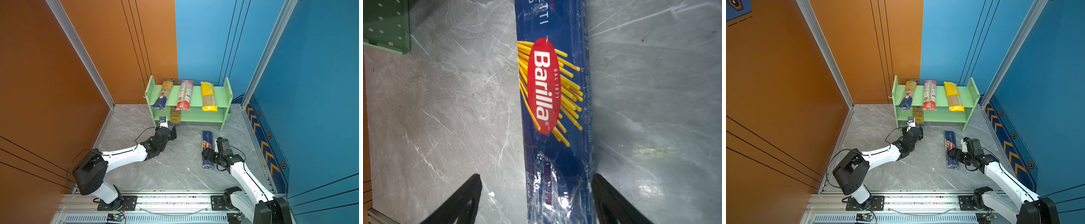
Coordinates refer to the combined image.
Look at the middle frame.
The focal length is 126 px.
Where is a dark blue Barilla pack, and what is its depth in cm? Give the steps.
Pixel: (555, 97)
Endpoints: (521, 113), (591, 110)
Apparent size = √((591 - 521)² + (113 - 110)²) = 70 px
Actual size ≈ 6.6 cm
Depth = focal length × actual size / apparent size = 126 × 6.6 / 70 = 11.9 cm
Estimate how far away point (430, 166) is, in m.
0.28
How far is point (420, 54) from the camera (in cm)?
30.3
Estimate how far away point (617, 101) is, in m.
0.13
